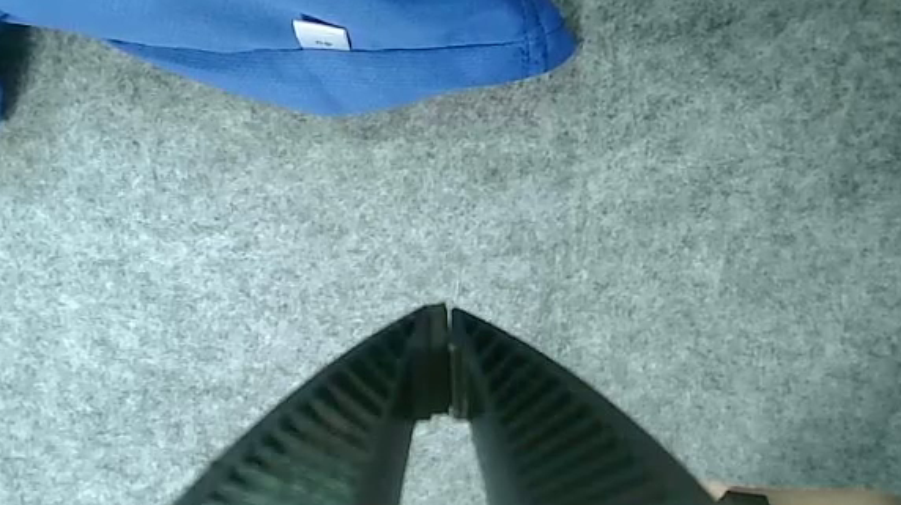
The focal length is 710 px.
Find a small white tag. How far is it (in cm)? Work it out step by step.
Location: (314, 35)
Edge pixels: (294, 33), (346, 36)
Span in pixels = √((346 − 294)² + (36 − 33)²) = 52 px
True span ≈ 1.4 cm
Depth = focal length × true span / span in pixels = 710 × 1.4 / 52 = 19.1 cm
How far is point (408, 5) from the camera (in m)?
0.191
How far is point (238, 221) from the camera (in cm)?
24.6
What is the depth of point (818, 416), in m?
0.236
